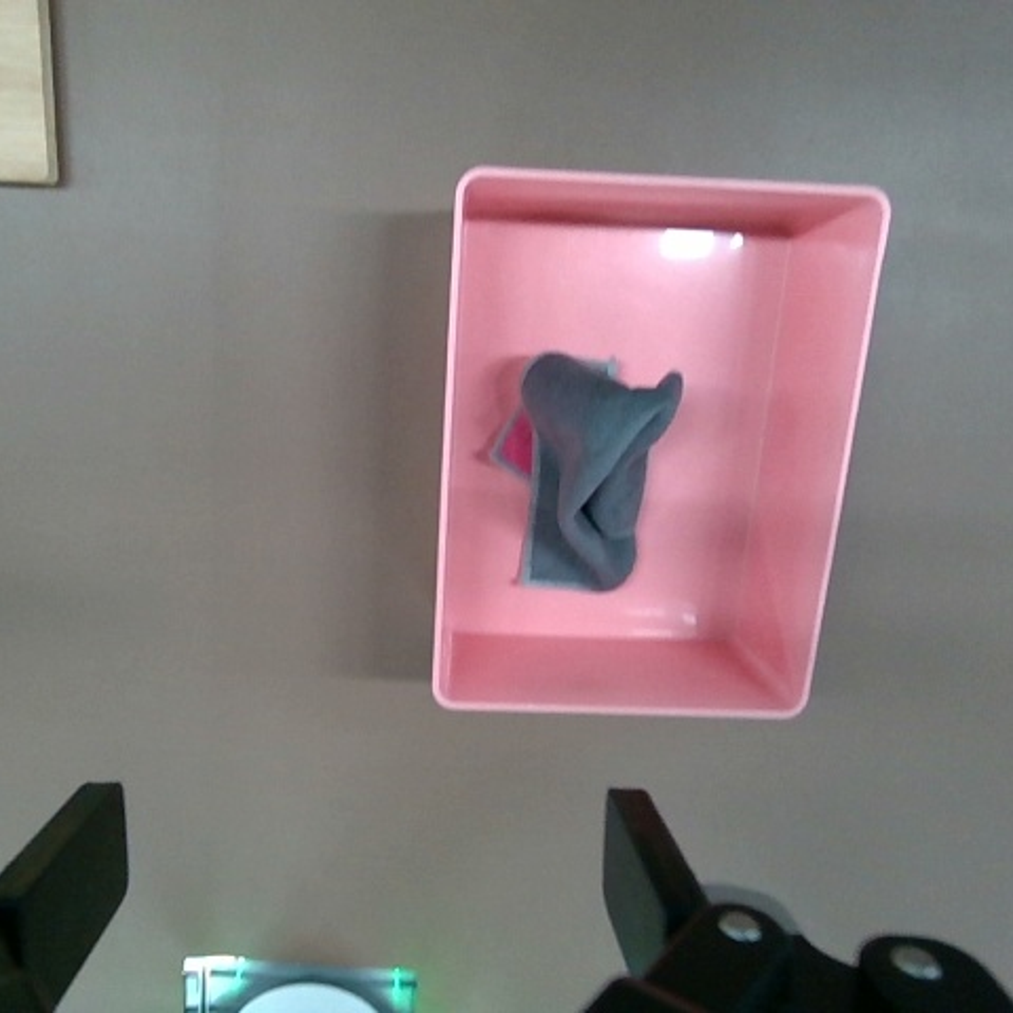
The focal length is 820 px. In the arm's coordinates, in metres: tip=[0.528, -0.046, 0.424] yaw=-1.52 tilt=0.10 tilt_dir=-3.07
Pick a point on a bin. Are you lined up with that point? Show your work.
Bin: at (824, 423)
Where the gripper would land: (404, 463)
Error right in the image ≈ 0.264 m
Error up in the image ≈ 0.035 m
Image right, in the arm's axes = (cos(yaw), sin(yaw)) = (cos(-1.52), sin(-1.52)) = (0.051, -0.999)
Image up, in the arm's axes = (-sin(yaw), cos(yaw)) = (0.999, 0.051)
Move = error right · image right + error up · image up = 0.264 · (0.051, -0.999) + 0.035 · (0.999, 0.051) = (0.048, -0.262) m
New position = tip + move = (0.528, -0.046) + (0.048, -0.262) = (0.576, -0.308) m
Distance to move = √(0.048² + (-0.262)²) = 0.266 m
Lined up (within 0.02 m)? 0.266 ≥ 0.02, so no
